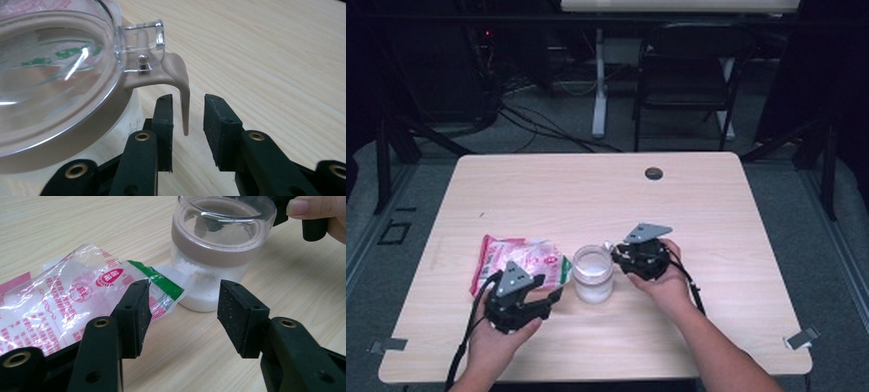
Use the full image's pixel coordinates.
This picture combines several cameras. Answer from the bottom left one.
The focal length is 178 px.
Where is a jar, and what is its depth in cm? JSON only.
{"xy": [216, 257], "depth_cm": 14.1}
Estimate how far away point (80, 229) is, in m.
0.274
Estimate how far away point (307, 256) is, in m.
0.269
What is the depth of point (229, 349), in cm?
17.9
